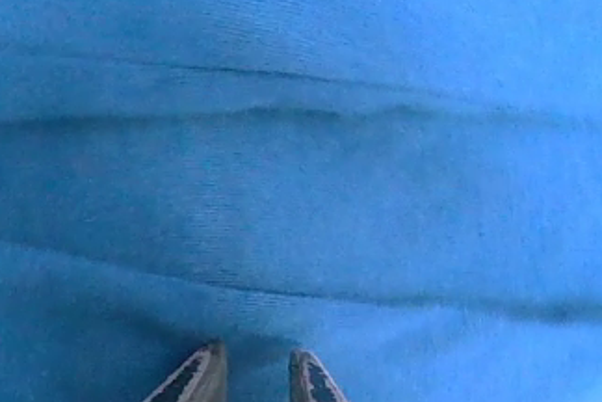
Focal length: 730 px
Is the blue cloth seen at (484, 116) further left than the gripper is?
Nope
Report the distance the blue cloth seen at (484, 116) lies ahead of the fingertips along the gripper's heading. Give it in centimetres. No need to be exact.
6 cm
